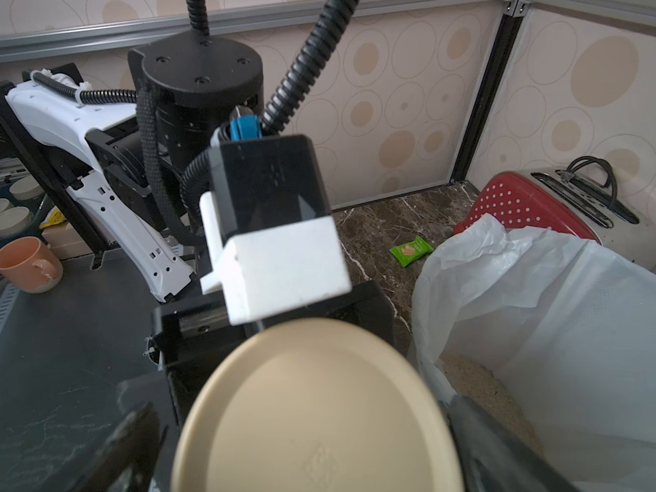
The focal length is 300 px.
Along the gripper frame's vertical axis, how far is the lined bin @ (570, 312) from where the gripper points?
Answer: Down by 137 mm.
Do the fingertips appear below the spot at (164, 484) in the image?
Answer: No.
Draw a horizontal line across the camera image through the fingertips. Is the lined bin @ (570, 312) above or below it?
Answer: Above.
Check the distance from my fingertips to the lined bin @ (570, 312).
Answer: Approx. 409 mm.
